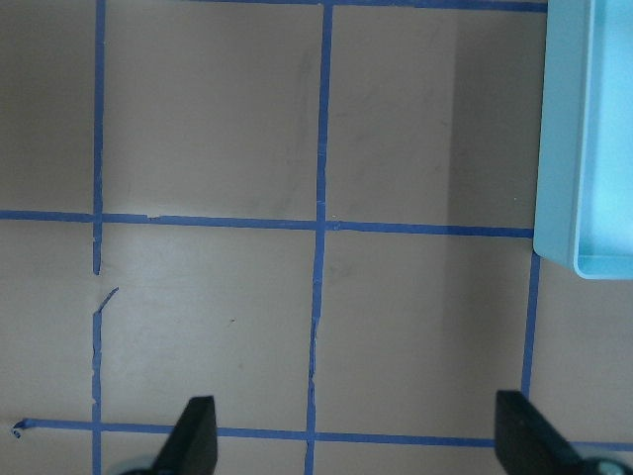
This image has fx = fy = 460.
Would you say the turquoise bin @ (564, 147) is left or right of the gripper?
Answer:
right
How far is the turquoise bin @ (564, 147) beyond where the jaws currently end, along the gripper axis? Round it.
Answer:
11 inches
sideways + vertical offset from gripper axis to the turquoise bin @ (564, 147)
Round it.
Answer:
right 9 inches / up 5 inches
